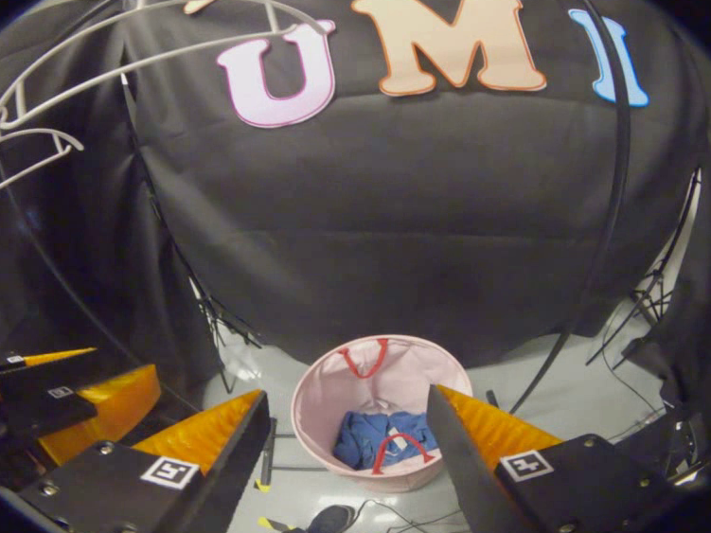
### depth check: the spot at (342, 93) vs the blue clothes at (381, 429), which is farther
Measured from the camera, the farther of the spot at (342, 93) and the blue clothes at (381, 429) is the blue clothes at (381, 429).

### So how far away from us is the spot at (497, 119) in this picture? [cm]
The estimated depth of the spot at (497, 119) from the camera is 49.7 centimetres.

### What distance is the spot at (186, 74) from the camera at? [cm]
Relative to the camera, the spot at (186, 74) sits at a depth of 52.0 centimetres.

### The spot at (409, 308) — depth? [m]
The spot at (409, 308) sits 0.824 metres from the camera.

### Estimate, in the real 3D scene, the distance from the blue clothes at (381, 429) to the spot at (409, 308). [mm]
The blue clothes at (381, 429) and the spot at (409, 308) are 394 millimetres apart.

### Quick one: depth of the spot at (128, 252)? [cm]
Seen from the camera, the spot at (128, 252) lies at a depth of 70.1 centimetres.

